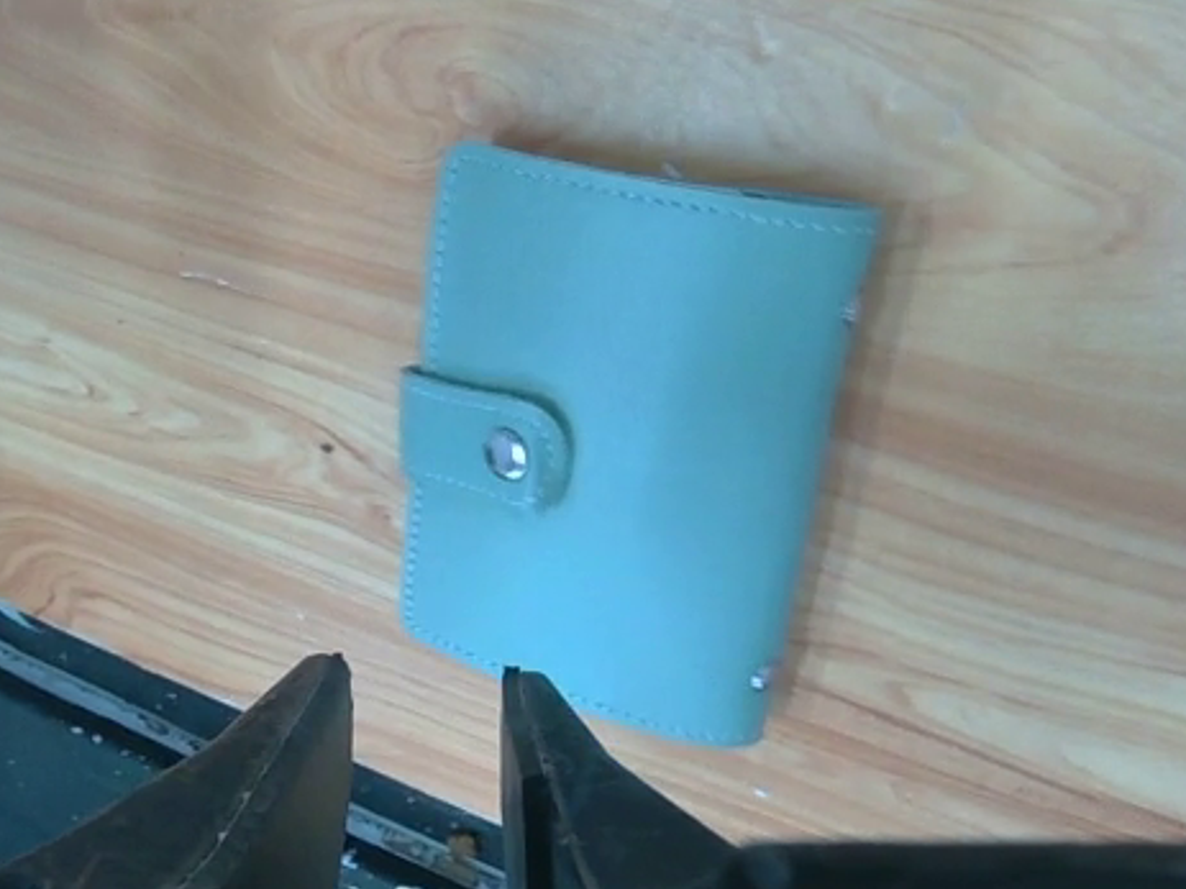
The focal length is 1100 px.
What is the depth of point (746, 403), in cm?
18.6
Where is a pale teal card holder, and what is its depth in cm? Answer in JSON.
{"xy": [639, 301], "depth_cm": 18.4}
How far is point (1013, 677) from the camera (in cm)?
20.0
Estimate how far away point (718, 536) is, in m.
0.20
